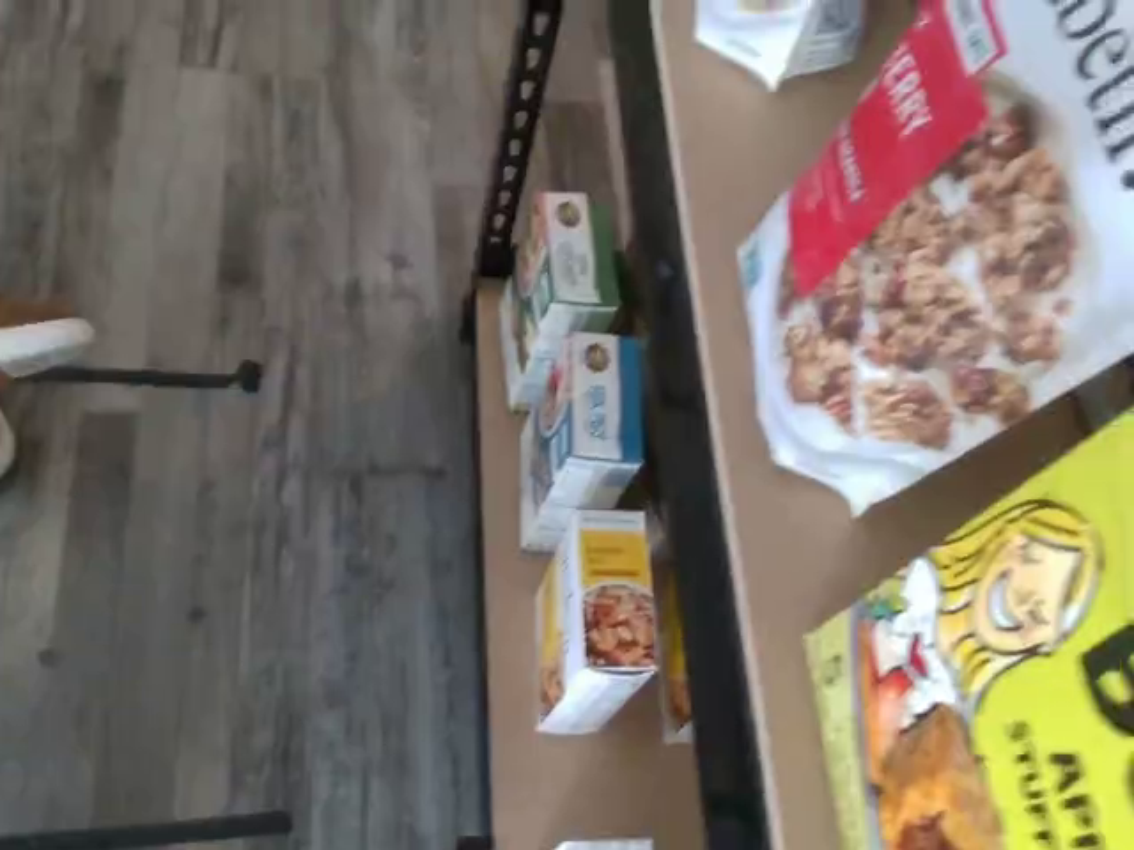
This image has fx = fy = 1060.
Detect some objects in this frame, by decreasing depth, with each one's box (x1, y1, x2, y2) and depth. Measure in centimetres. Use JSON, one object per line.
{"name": "white carton", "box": [500, 193, 620, 409], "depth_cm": 94.9}
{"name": "white carton", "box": [521, 333, 643, 552], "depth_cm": 88.4}
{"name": "white and yellow box", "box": [535, 510, 656, 735], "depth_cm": 81.2}
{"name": "white granola bag", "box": [739, 0, 1134, 514], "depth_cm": 29.5}
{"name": "yellow snack bag", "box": [806, 414, 1134, 850], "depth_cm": 25.4}

